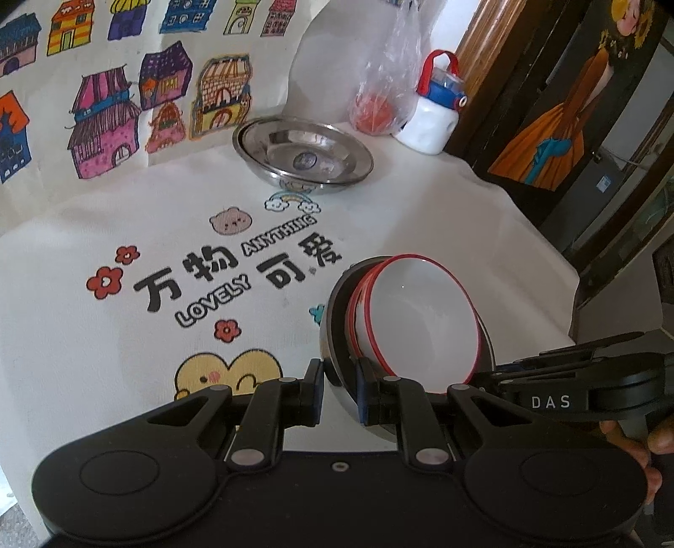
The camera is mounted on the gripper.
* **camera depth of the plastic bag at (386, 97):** 428 mm
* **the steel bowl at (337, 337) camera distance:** 161 mm
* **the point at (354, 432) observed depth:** 196 mm
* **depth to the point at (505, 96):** 622 mm
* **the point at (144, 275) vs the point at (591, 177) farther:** The point at (591, 177)
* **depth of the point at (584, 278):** 1914 mm
